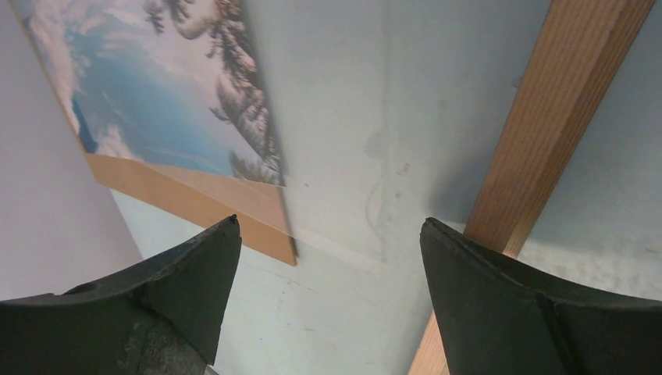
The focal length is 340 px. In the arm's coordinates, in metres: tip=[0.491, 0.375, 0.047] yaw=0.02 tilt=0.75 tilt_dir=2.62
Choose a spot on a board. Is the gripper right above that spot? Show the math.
Board: at (258, 223)
Spot straight below the gripper: (370, 195)
Error right in the image ≈ -0.092 m
Error up in the image ≈ -0.056 m
Image right, in the arm's axes = (cos(yaw), sin(yaw)) = (cos(0.02), sin(0.02)) = (1.000, 0.020)
Image up, in the arm's axes = (-sin(yaw), cos(yaw)) = (-0.020, 1.000)
Move = error right × image right + error up × image up = -0.092 × (1.000, 0.020) + (-0.056) × (-0.020, 1.000) = (-0.091, -0.058) m
New position = tip + move = (0.491, 0.375) + (-0.091, -0.058) = (0.400, 0.317) m
Distance to move = √((-0.091)² + (-0.058)²) = 0.108 m
Lined up (within 0.02 m)? 0.108 ≥ 0.02, so no
